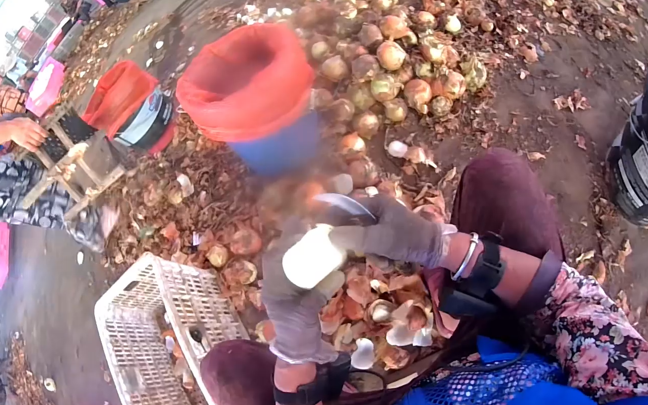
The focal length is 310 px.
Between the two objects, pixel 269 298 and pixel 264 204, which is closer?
pixel 269 298

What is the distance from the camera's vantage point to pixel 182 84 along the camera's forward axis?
0.70m

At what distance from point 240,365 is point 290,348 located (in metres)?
0.12

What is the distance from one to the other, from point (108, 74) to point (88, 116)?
0.20m

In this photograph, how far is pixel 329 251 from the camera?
334mm

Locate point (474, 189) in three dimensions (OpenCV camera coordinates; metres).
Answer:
(0.207, -0.017, 0.394)

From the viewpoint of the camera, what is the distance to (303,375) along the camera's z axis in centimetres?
32.8

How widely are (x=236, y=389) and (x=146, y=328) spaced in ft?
2.47

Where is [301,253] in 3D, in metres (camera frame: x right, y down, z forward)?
(-0.024, 0.055, 0.335)

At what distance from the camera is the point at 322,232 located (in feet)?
1.10

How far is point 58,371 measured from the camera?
1125mm

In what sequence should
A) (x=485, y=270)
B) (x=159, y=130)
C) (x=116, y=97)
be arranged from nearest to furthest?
(x=485, y=270)
(x=116, y=97)
(x=159, y=130)

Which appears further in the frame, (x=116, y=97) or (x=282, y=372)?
(x=116, y=97)

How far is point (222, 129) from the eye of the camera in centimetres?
69.6

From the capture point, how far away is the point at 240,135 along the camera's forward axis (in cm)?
70.7

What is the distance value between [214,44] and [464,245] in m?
0.80

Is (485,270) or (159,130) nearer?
(485,270)

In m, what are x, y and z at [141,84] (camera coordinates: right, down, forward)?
(-0.685, -0.449, 0.974)

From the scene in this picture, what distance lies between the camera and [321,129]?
869mm

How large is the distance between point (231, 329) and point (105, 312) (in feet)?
1.40

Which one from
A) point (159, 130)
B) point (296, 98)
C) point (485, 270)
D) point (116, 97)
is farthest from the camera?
point (159, 130)

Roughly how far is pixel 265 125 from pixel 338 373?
0.55 m

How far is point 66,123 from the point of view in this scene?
2.297ft
